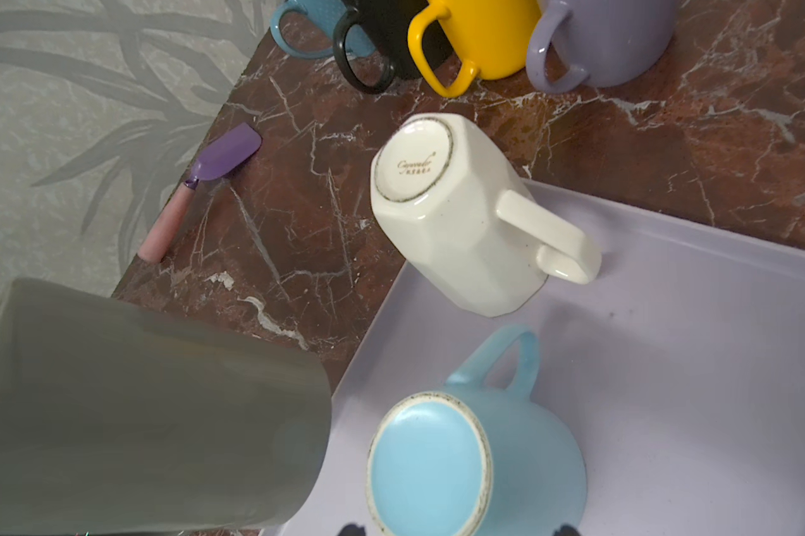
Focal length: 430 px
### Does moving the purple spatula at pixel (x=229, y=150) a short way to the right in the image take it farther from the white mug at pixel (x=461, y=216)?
No

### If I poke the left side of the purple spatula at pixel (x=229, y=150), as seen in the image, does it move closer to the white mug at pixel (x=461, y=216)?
Yes

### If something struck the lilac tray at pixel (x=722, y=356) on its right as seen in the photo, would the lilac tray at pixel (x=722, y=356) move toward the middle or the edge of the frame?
The middle

